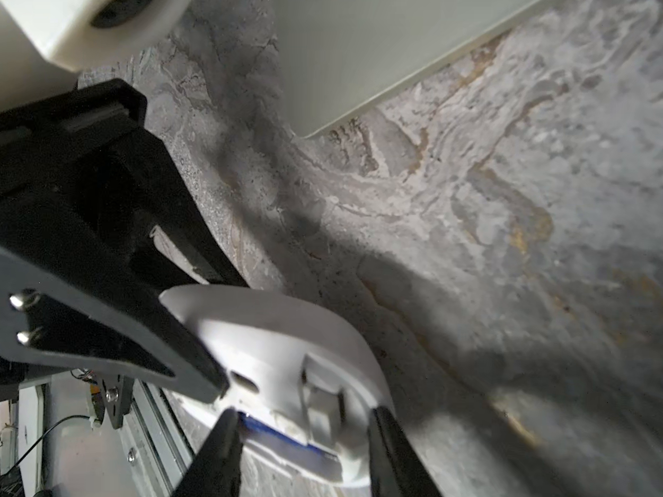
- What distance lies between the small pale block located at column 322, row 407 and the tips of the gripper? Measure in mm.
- approximately 7 mm
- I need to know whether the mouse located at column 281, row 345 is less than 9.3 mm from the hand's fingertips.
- nope
